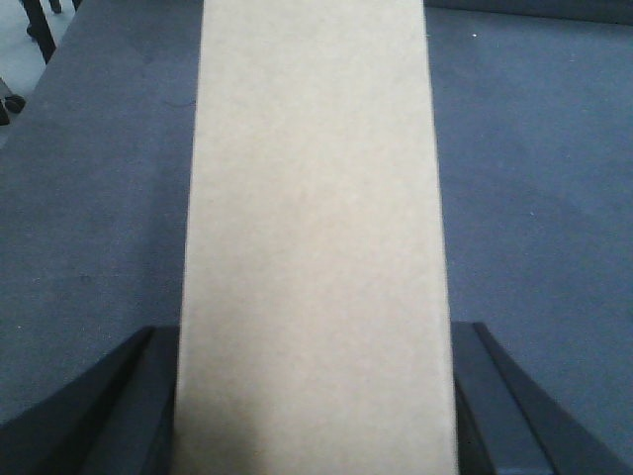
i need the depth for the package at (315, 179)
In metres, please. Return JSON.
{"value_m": 0.092}

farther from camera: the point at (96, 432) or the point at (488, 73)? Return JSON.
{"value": "point at (488, 73)"}

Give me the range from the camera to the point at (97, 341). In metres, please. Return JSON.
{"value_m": 0.397}

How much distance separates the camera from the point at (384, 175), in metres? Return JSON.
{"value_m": 0.092}

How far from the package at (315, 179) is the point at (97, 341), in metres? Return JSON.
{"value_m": 0.366}

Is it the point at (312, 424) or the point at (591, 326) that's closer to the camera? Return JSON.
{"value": "point at (312, 424)"}

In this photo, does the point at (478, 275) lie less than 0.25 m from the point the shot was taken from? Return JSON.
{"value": false}

